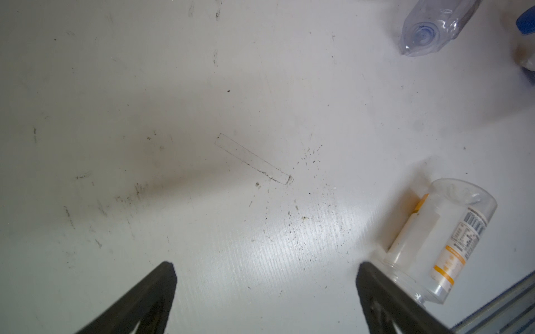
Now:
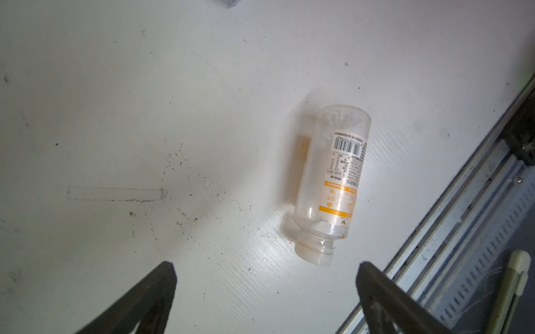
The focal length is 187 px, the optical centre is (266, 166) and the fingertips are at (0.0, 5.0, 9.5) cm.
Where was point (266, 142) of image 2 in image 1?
[383, 180]
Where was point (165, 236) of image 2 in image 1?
[274, 220]
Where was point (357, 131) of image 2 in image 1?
[484, 215]
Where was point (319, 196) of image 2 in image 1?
[436, 256]
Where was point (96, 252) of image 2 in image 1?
[214, 203]
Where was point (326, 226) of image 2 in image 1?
[434, 285]
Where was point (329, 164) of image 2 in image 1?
[455, 232]
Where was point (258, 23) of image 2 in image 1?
[416, 78]
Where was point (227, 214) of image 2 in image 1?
[329, 227]
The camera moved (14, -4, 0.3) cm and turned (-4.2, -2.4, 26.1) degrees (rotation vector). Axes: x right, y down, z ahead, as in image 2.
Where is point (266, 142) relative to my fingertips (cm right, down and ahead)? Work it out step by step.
In image 1: (383, 180)
Lens distortion: small
Without the rotation = (383, 180) rotated by (4.2, 2.4, -26.1) degrees = (386, 110)
Parallax in x = 386 − 266 = 120 px
Pixels from centre = 386 − 266 = 120 px
Depth = (focal length × move right − pixels from centre × move ahead) ÷ parallax = (187 × 14 − 120 × 0.3) ÷ 120 = (2618 − 36) ÷ 120 = 2582 ÷ 120 = 21.5 cm
Right of the camera ≈ 0.0 cm
Down from the camera ≈ -2.5 cm
Offset = (right, down, depth) − fingertips = (0.0, -2.5, 21.5) − (0.0, 5.0, 9.5) = (0.0, -7.5, 12.0) cm
Between the fingers? no
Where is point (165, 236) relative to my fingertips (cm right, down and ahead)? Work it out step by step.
In image 1: (274, 220)
Lens distortion: small
Without the rotation = (274, 220) rotated by (4.2, 2.4, -26.1) degrees = (301, 196)
Parallax in x = 301 − 165 = 136 px
Pixels from centre = 301 − 266 = 35 px
Depth = (focal length × move right − pixels from centre × move ahead) ÷ parallax = (187 × 14 − 35 × 0.3) ÷ 136 = (2618 − 10.5) ÷ 136 = 2607.5 ÷ 136 = 19.2 cm
Right of the camera ≈ -10.4 cm
Down from the camera ≈ 6.8 cm
Offset = (right, down, depth) − fingertips = (-10.4, 6.8, 19.2) − (0.0, 5.0, 9.5) = (-10.4, 1.8, 9.7) cm
Between the fingers? no
